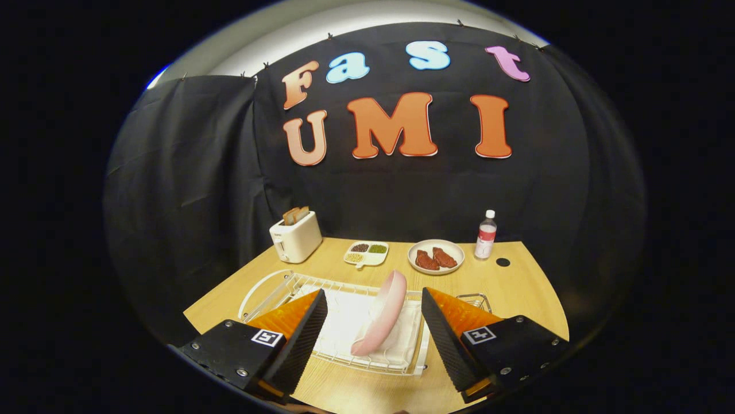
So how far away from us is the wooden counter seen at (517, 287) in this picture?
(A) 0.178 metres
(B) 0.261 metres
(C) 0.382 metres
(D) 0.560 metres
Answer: C
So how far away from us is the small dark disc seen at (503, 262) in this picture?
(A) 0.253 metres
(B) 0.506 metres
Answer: B
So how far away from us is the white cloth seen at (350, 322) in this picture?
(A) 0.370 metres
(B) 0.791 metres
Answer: A
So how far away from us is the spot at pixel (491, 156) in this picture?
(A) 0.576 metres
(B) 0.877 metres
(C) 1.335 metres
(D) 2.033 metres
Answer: A
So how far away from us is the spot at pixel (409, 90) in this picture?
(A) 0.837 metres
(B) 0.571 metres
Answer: B
